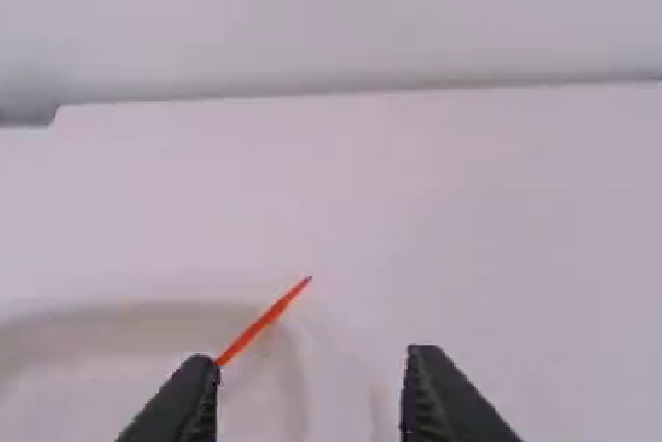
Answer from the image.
- fingertip-to-white dish at (89, 381) distance: 30.5 centimetres.
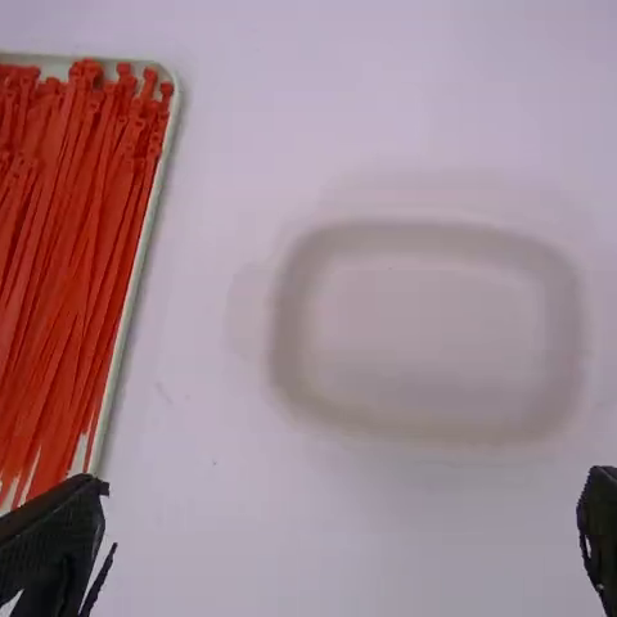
- fingertip-to-white dish at (429, 337) distance: 24.2 centimetres.
